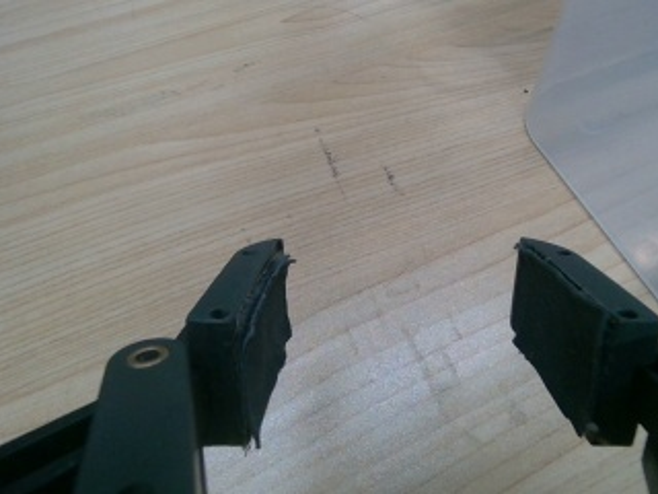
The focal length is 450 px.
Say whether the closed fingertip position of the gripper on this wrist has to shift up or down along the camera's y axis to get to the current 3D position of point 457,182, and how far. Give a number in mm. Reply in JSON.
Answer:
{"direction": "up", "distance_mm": 33}

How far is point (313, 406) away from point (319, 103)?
0.135 meters

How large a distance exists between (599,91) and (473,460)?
5.11 inches

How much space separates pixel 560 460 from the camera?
131mm

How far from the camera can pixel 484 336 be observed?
0.496ft

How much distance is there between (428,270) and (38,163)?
17.9 centimetres

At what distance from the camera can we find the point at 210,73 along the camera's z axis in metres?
0.225

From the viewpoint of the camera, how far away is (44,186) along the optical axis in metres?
0.199

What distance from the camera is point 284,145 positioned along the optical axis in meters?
0.199

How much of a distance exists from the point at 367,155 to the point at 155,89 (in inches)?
4.44

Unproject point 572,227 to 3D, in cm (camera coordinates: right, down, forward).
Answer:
(9.5, -0.8, 16.8)

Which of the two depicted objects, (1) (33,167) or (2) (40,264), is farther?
(1) (33,167)

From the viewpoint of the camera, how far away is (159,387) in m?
0.062

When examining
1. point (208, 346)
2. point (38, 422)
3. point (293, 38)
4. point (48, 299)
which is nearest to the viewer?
point (208, 346)

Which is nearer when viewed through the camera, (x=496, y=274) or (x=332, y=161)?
(x=496, y=274)

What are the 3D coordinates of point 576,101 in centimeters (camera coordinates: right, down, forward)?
(9.3, -5.4, 16.0)

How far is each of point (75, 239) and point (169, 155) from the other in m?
0.052

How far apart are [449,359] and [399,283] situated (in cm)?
3.2

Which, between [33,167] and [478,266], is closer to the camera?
[478,266]

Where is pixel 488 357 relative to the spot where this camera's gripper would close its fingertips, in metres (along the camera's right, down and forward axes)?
(0.037, 0.031, 0.036)

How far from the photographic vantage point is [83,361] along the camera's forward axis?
160 millimetres

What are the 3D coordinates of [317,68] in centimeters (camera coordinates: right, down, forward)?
(-0.5, -8.8, 22.1)

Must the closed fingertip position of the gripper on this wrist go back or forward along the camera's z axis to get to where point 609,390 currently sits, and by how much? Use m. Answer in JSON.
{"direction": "back", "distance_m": 0.042}

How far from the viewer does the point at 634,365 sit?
68 millimetres

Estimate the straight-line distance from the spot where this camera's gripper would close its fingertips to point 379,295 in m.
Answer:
0.051

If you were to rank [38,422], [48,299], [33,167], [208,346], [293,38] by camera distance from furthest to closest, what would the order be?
[293,38] > [33,167] > [48,299] > [38,422] > [208,346]

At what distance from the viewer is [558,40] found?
15.8 centimetres
